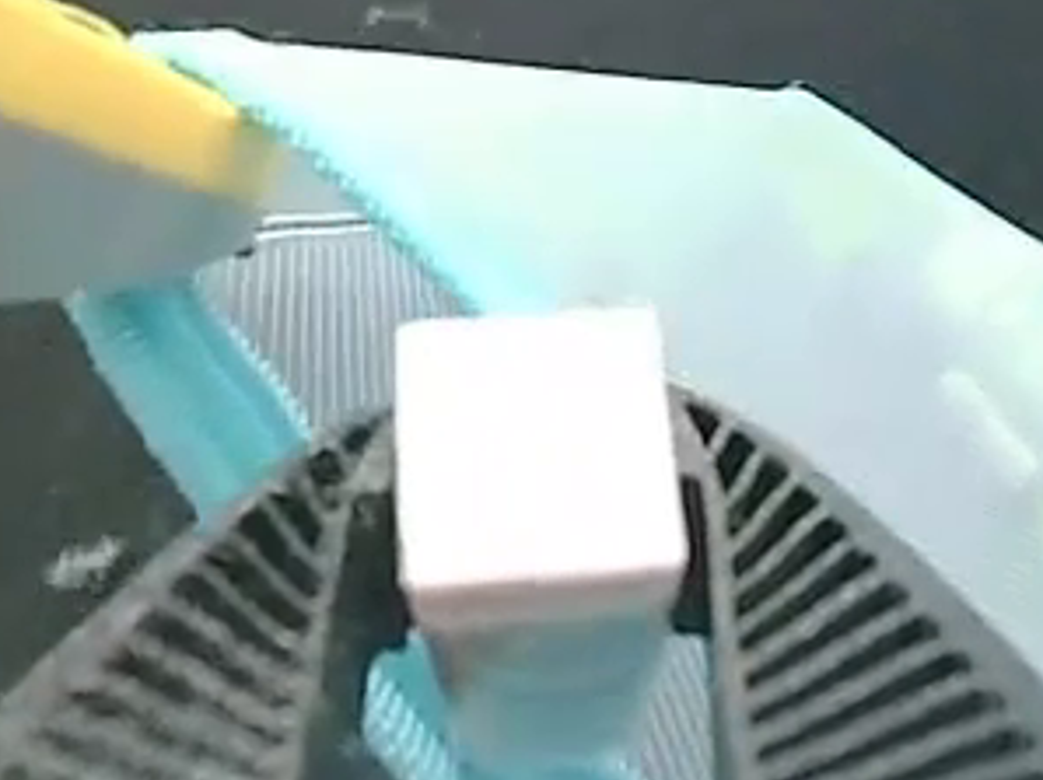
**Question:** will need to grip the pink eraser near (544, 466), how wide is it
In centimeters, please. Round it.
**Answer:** 2 cm

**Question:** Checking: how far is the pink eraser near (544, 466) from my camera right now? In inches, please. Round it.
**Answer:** Estimated at 5 in.

